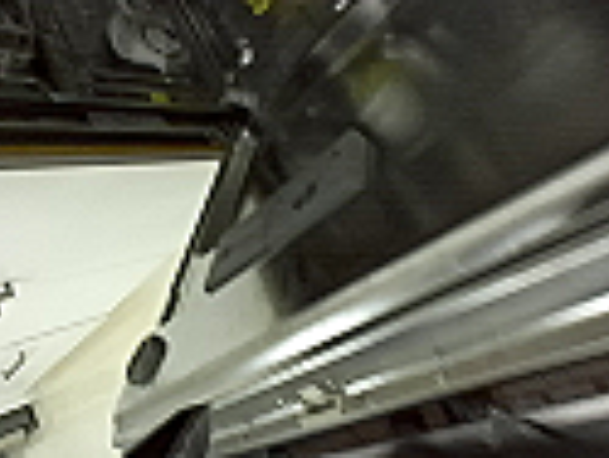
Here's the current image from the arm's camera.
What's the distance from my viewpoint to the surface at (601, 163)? 19.0 cm.
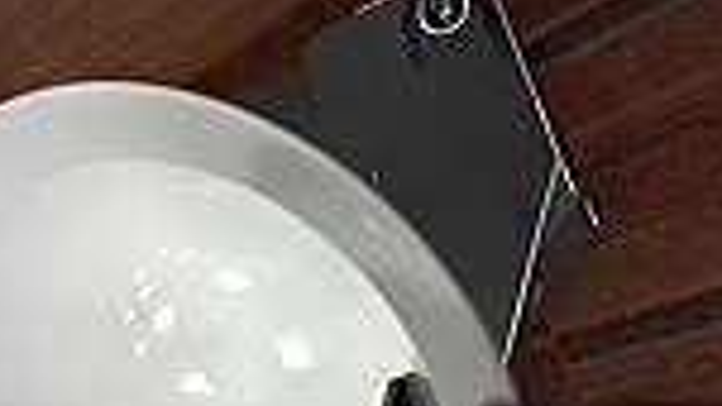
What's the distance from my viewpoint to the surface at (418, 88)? 44.1 cm.
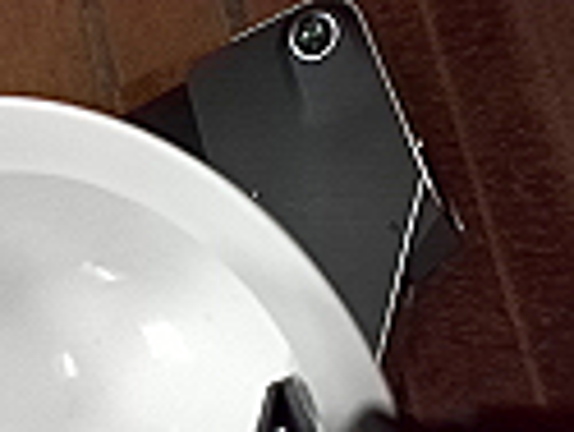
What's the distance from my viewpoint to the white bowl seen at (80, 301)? 16.3 cm.
